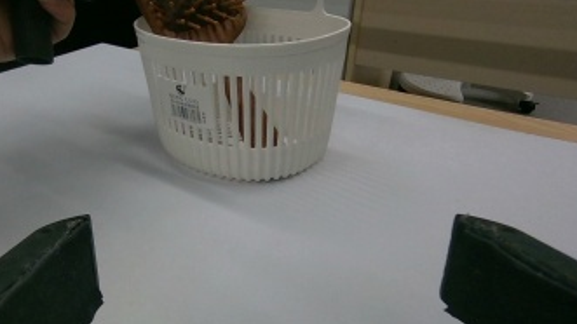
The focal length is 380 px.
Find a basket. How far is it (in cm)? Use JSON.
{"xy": [243, 94], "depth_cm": 24.4}
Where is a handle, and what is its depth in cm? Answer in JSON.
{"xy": [30, 18], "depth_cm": 25.2}
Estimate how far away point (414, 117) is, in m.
0.374
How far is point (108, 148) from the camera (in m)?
0.339
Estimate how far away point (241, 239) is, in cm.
23.9
